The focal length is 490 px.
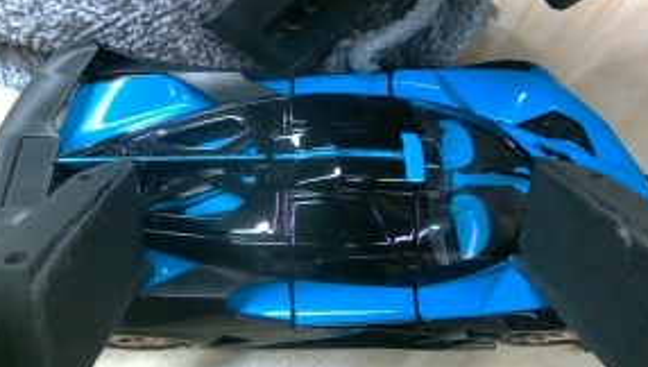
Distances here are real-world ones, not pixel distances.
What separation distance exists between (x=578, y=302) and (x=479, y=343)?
38 mm

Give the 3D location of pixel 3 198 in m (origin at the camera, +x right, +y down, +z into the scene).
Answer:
(-0.060, 0.003, 0.088)

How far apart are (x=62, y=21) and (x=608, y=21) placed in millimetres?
176

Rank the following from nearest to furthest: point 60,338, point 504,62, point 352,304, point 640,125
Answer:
point 60,338 < point 352,304 < point 504,62 < point 640,125

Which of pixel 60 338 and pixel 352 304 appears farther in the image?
pixel 352 304

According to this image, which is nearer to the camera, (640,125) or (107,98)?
(107,98)

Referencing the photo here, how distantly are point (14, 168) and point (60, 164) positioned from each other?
10 mm

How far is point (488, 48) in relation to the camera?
16.7 cm

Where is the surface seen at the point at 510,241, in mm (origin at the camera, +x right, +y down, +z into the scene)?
(40, 12, 110)

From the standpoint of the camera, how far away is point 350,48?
126 mm

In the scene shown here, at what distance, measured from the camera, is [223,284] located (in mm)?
101

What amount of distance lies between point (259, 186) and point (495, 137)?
0.058m

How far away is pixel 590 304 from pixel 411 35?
74mm

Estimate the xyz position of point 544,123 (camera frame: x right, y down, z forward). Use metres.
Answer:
(0.054, -0.015, 0.124)

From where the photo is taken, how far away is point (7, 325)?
2.24 inches

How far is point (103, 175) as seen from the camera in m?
0.079

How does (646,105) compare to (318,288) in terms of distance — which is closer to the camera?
(318,288)

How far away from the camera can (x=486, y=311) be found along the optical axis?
0.340 ft

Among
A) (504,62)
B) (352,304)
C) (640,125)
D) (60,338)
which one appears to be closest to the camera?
(60,338)

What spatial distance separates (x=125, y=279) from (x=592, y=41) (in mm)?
167

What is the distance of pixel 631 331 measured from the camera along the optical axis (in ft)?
0.235

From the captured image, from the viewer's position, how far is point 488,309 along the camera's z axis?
0.104m

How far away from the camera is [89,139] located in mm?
107
